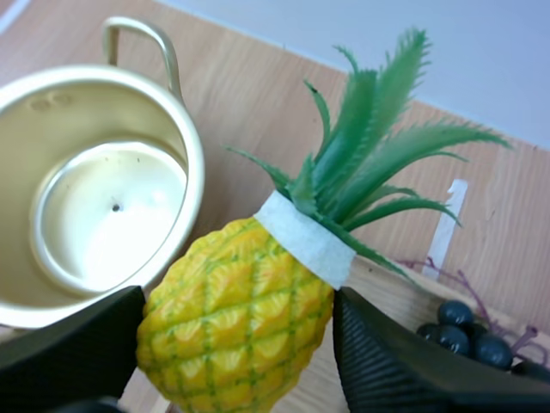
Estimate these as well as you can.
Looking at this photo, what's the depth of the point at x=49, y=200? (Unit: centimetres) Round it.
approx. 26cm
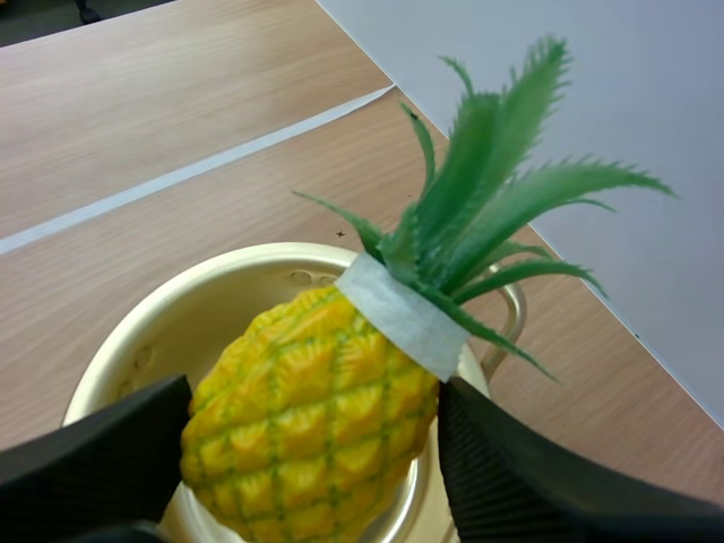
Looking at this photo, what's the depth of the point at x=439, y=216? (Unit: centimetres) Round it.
approx. 10cm
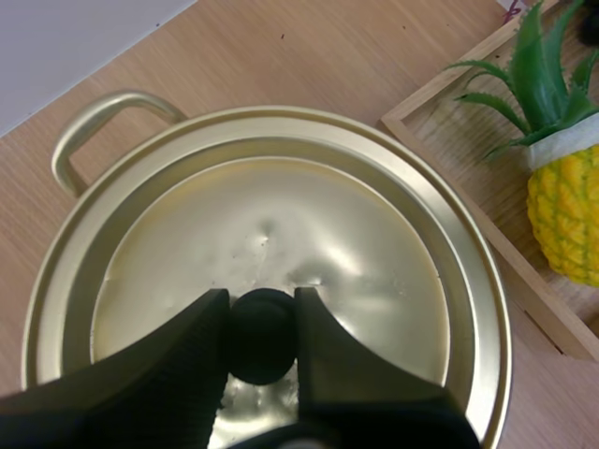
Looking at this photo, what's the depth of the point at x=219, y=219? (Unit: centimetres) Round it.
approx. 15cm
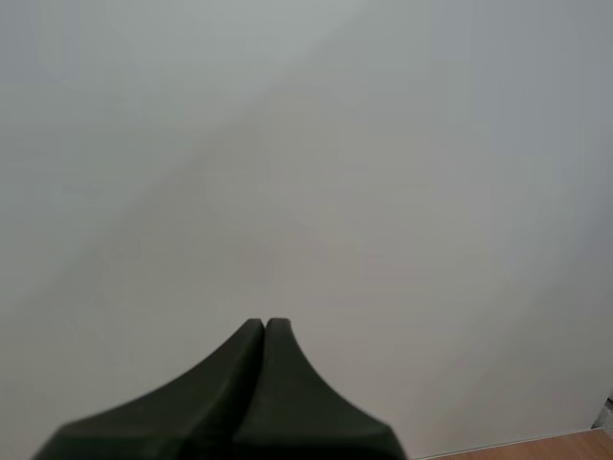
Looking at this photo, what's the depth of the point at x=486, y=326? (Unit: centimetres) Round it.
approx. 31cm
